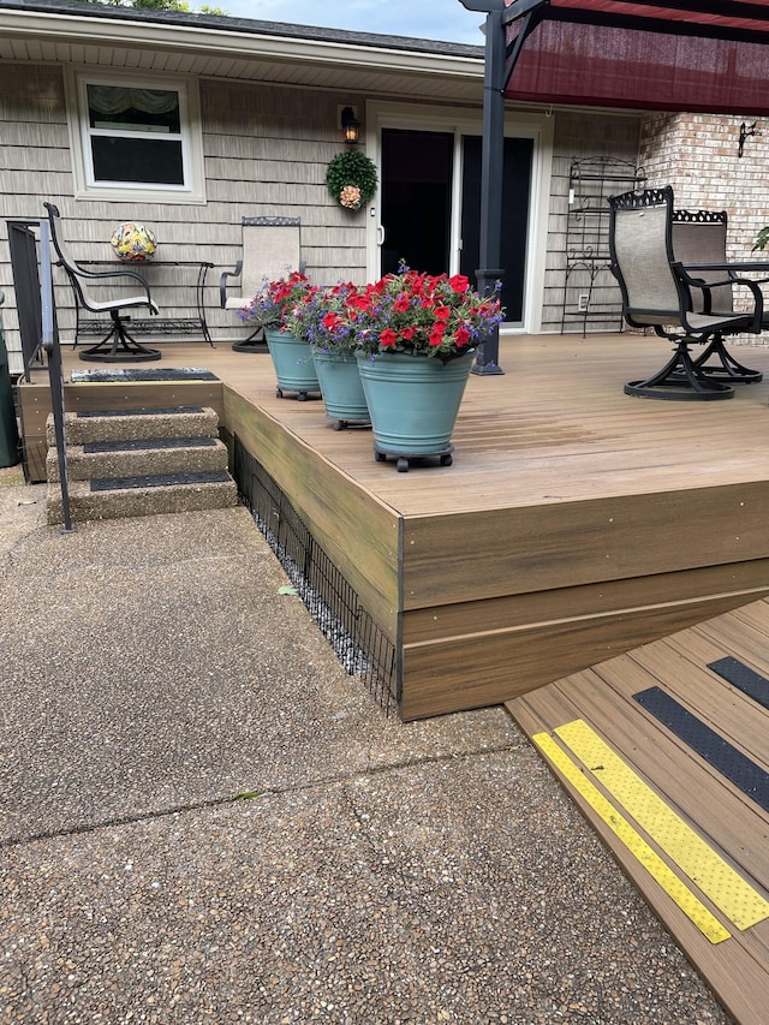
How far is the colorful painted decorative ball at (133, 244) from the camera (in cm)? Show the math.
Endpoints: (109, 242), (157, 242)
True size ~ 36.3 cm
Size in the image = 157 - 109 = 48 px
Focal length ~ 770 px
Depth = focal length * true size / size in the image = 770 * 36.3 / 48 = 582.3 cm
